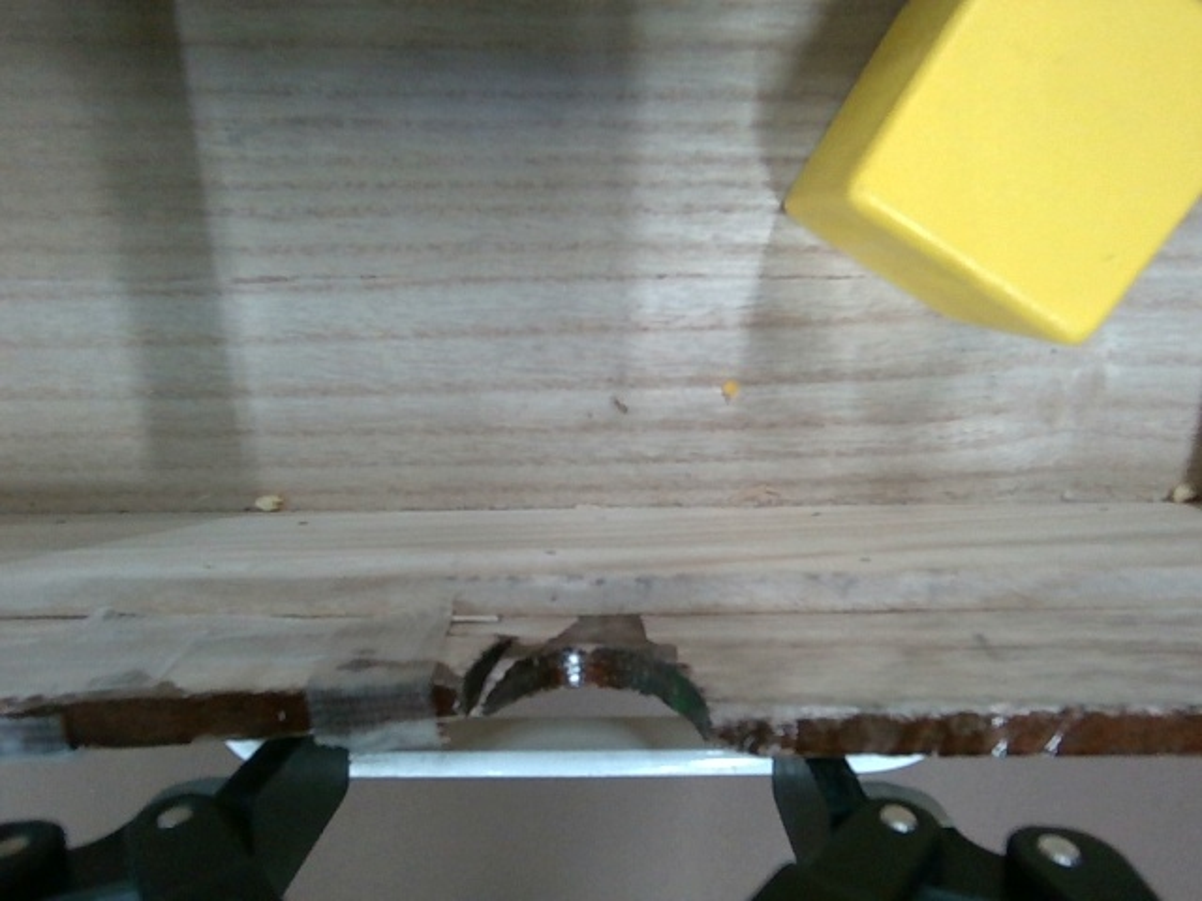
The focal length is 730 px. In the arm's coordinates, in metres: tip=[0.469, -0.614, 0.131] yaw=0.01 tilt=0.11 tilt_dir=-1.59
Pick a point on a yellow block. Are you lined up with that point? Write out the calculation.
Yellow block: pixel (1007, 164)
Spot straight below the gripper: (563, 716)
Offset right in the picture ≈ 0.080 m
Offset up in the picture ≈ 0.116 m
Picture right, in the arm's axes = (cos(yaw), sin(yaw)) = (cos(0.01), sin(0.01)) = (1.000, 0.010)
Picture up, in the arm's axes = (-sin(yaw), cos(yaw)) = (-0.010, 1.000)
Move = offset right × picture right + offset up × picture up = 0.080 × (1.000, 0.010) + 0.116 × (-0.010, 1.000) = (0.079, 0.117) m
New position = tip + move = (0.469, -0.614) + (0.079, 0.117) = (0.548, -0.497) m
Length of the move = √(0.079² + 0.117²) = 0.141 m
Lined up (within 0.02 m)? 0.141 ≥ 0.02, so no
